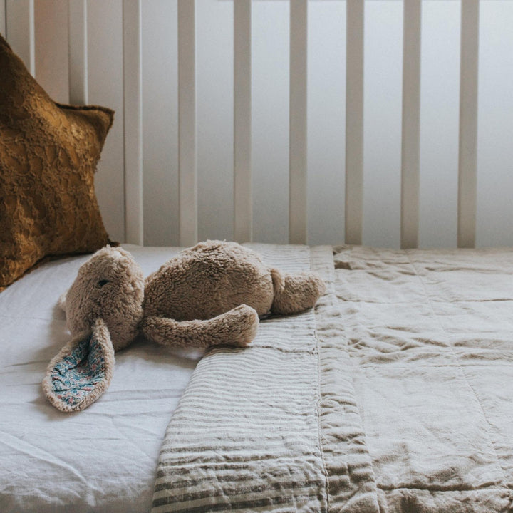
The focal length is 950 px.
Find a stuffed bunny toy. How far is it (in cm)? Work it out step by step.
Position in the image: (167, 309)
Edges: (51, 360), (314, 273)
Apparent span = sqrt((314 - 51)^2 + (360 - 273)^2) = 277 px
True span ≈ 33.0 cm
Depth = focal length * true span / apparent span = 950 * 33.0 / 277 = 113.2 cm
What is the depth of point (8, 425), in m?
0.925
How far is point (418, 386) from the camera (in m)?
1.019
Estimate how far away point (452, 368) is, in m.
1.070
